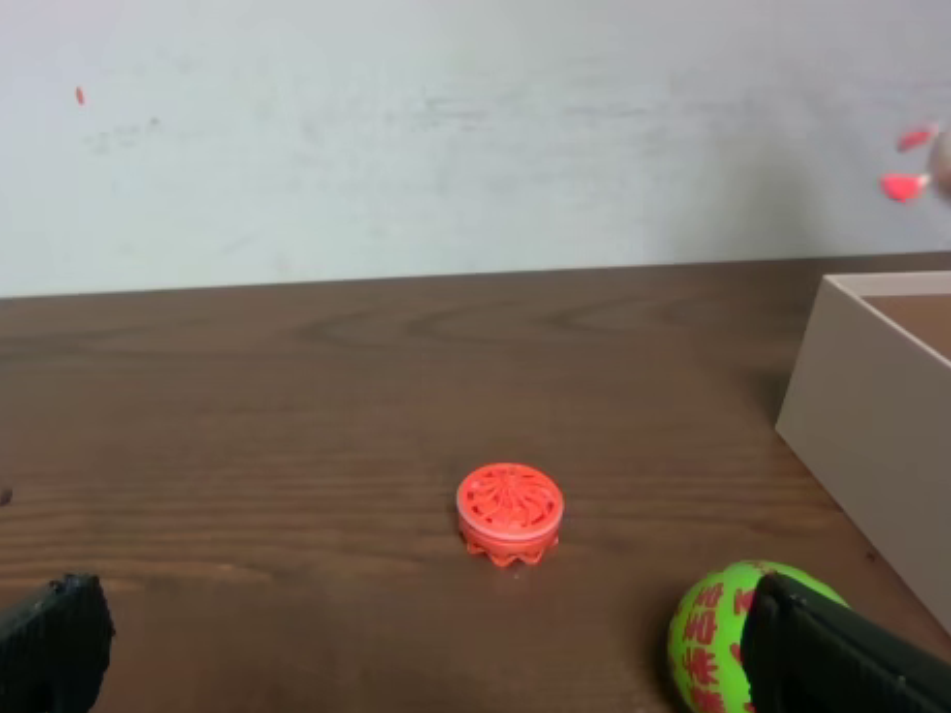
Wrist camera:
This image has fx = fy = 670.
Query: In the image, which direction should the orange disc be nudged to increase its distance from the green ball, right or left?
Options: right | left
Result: left
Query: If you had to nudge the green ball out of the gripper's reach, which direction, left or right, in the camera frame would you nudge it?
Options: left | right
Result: right
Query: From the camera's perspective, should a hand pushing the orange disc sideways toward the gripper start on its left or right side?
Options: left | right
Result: right
